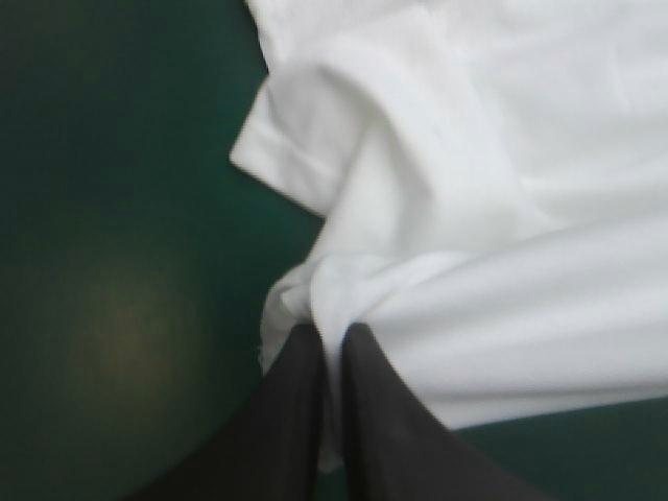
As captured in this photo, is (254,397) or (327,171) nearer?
(254,397)

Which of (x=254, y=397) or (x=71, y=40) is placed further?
(x=71, y=40)

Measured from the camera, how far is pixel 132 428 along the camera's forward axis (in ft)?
0.72

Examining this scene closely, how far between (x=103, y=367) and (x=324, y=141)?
5.25 inches

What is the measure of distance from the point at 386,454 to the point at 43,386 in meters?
0.20

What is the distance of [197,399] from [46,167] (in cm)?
11.7

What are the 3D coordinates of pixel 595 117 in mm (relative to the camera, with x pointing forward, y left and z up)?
(198, -101, 41)

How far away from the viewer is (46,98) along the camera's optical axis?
0.22 meters

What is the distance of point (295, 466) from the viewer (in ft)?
0.21

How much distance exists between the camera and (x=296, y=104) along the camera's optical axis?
0.683ft

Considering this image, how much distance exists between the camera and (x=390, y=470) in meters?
0.06

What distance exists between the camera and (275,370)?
93mm

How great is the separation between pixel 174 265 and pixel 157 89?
75 mm

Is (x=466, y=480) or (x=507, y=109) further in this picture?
(x=507, y=109)

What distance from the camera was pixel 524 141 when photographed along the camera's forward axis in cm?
20.2

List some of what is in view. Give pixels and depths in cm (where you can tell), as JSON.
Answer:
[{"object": "sleeve", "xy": [287, 157], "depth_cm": 21.2}, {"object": "cloth", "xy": [470, 209]}]

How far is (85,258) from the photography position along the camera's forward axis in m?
0.22

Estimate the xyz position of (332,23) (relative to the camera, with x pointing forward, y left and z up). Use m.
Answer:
(0.212, -0.001, 0.082)
